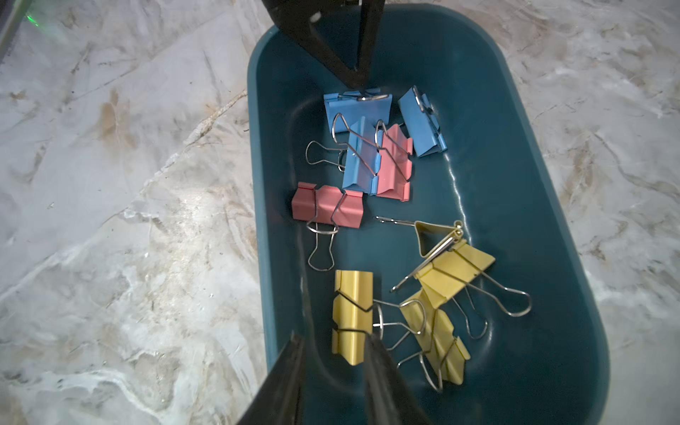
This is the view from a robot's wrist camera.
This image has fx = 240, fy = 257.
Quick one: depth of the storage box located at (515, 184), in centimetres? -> 15.1 cm
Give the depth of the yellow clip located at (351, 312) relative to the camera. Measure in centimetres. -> 16.0 cm
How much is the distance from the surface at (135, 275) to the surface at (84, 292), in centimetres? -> 3.4 cm
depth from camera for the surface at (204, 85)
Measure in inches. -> 8.3 in
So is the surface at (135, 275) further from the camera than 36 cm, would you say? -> no
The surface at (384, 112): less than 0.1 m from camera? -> no
